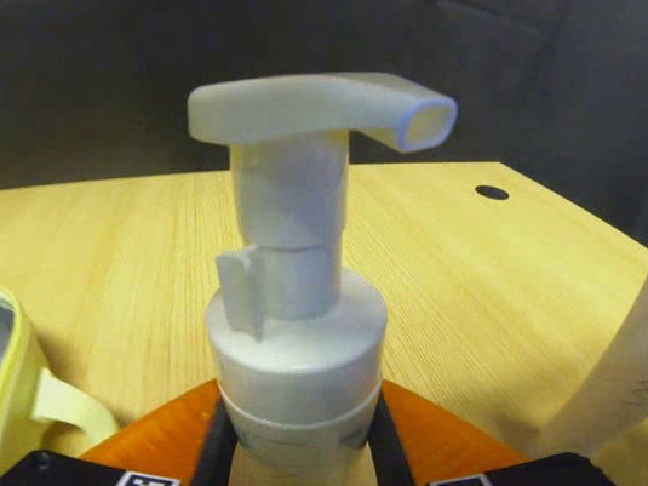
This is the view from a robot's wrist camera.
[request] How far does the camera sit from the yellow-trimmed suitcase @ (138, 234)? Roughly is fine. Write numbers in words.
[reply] no yellow-trimmed suitcase in view
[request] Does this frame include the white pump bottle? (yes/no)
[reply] yes
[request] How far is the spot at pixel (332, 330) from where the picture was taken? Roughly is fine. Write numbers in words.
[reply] nine centimetres
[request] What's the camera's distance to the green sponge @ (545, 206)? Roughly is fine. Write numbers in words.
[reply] not in this picture
